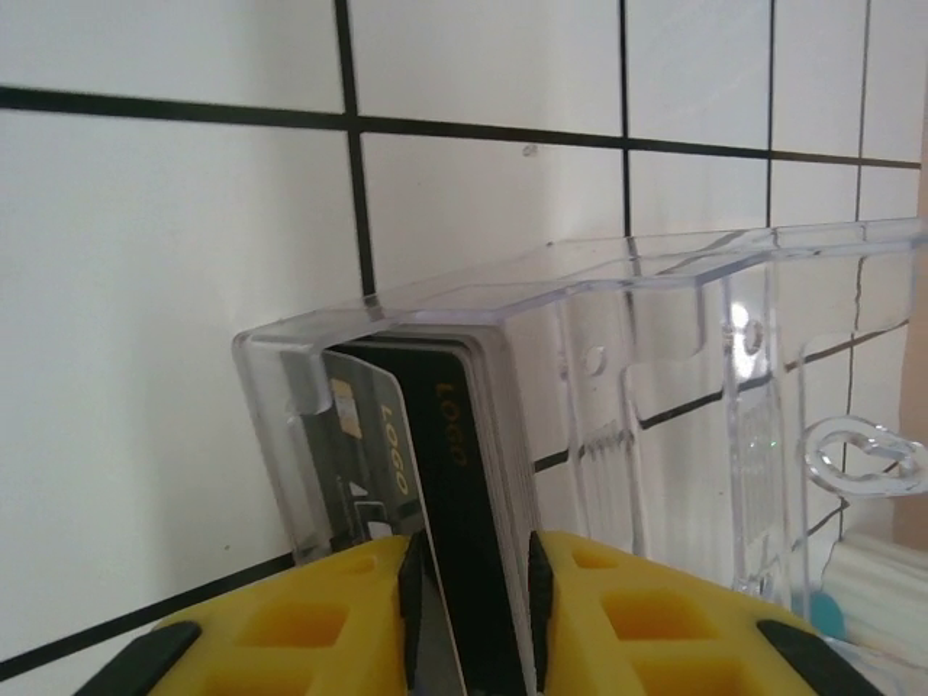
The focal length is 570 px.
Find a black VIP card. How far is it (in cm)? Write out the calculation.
Position in the image: (429, 373)
Edges: (399, 343), (518, 654)
Apparent size = √((518 - 399)² + (654 - 343)²) = 333 px
Actual size ≈ 5.8 cm
Depth = focal length × actual size / apparent size = 570 × 5.8 / 333 = 9.9 cm
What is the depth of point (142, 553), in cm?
11.5
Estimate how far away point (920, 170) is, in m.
0.362
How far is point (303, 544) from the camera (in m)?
0.132
